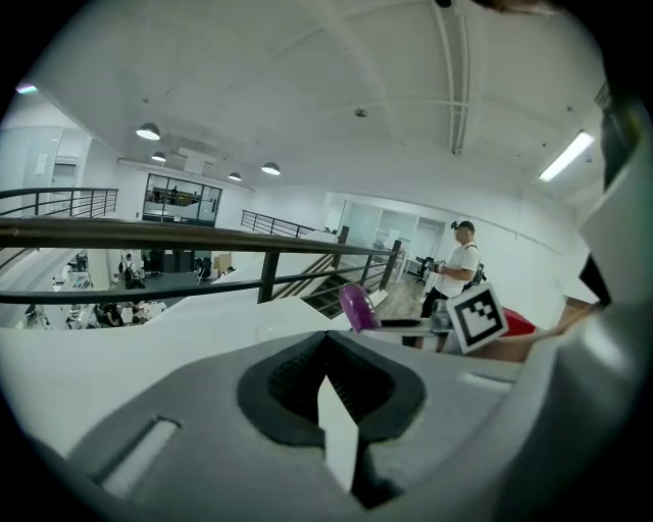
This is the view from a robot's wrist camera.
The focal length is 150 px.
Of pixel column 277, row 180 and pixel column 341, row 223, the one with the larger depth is pixel column 341, row 223.
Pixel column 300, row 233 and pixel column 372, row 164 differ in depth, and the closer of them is pixel column 372, row 164.
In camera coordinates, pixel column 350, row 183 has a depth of 12.3 ft.
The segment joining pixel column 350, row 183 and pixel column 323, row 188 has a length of 2.7 ft.
